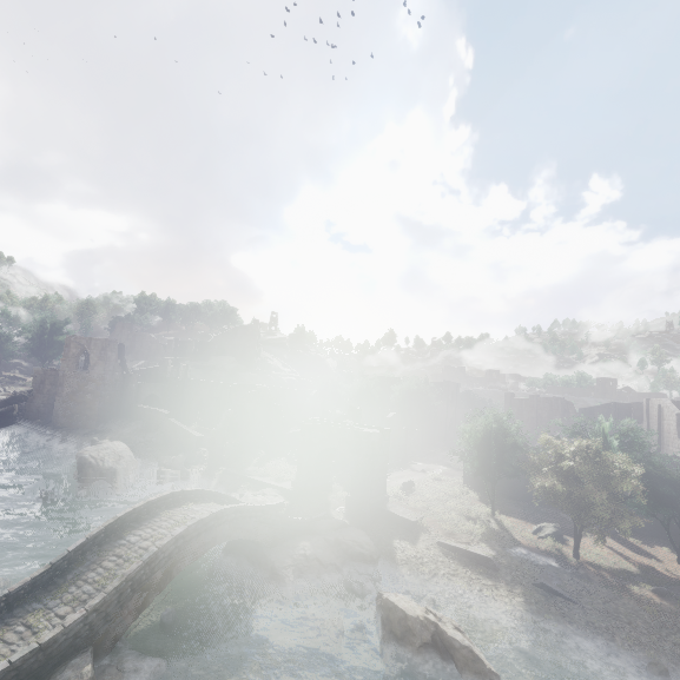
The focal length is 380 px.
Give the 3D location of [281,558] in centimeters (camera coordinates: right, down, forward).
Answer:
(-332, 1231, 2061)

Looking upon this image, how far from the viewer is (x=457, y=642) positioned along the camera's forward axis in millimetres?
15368

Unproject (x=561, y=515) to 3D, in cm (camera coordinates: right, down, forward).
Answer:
(2057, 1660, 3517)

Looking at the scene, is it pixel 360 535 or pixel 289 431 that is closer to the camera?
pixel 360 535

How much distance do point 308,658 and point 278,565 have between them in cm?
478

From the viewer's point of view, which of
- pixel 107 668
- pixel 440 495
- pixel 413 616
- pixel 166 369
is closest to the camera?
pixel 107 668

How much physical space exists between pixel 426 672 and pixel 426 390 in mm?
56078

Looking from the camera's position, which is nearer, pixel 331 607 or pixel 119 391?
pixel 331 607

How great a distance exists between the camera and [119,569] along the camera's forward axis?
587 inches

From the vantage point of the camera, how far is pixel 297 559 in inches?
833

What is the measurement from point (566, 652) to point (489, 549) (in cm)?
751

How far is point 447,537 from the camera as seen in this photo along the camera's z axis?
26.5 meters

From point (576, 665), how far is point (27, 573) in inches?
1080

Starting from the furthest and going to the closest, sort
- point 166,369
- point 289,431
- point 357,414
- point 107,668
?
point 166,369, point 289,431, point 357,414, point 107,668

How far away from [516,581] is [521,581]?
292mm

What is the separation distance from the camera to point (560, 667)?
17.2m

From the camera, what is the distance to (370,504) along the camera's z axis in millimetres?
28427

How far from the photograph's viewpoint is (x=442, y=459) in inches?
2309

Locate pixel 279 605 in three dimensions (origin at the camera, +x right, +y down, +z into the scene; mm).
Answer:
(-3169, 13972, 19198)

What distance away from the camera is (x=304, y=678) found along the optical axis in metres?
14.8

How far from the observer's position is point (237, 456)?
40.4 metres

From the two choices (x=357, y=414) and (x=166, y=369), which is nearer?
(x=357, y=414)

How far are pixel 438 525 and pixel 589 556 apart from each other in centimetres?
1019
